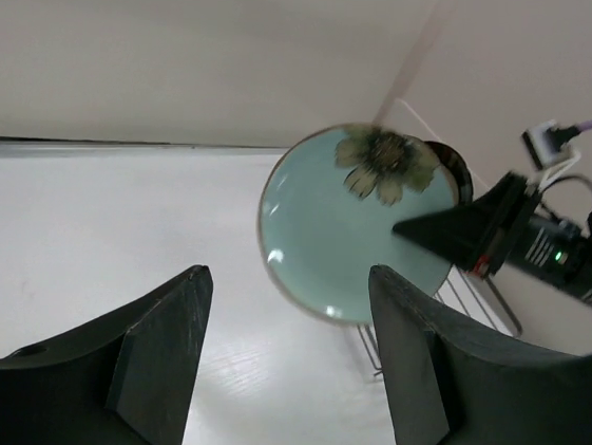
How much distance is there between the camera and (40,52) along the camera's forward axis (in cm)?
55.4

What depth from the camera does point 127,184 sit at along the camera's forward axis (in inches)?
25.32

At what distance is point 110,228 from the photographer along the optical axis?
1.877 ft

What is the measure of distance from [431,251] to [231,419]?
289 millimetres

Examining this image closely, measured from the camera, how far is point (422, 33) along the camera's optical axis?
0.893 m

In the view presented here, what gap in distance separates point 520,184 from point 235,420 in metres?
0.384

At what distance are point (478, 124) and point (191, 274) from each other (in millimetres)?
851

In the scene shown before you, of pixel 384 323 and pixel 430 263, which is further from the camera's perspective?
pixel 430 263

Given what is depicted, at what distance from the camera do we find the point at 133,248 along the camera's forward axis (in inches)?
22.28

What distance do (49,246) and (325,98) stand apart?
60.8 cm

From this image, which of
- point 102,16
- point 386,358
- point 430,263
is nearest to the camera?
point 386,358

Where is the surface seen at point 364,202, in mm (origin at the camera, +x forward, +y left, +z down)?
(408, -68, -20)

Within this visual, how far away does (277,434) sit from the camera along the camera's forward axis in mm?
471

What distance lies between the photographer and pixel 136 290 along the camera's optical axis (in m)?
0.524

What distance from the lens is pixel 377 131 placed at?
1.325 ft

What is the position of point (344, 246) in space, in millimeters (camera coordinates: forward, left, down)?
(408, -48, 24)

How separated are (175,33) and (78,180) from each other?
26.3cm

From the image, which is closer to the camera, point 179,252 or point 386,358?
point 386,358

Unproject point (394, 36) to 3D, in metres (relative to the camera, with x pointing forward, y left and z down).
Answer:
(0.862, -0.206, -0.390)

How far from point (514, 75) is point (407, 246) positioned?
1.849 ft

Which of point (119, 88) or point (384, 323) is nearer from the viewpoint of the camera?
point (384, 323)

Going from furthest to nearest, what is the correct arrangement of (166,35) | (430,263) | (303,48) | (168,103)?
(303,48)
(168,103)
(166,35)
(430,263)

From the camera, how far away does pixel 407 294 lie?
0.359 feet
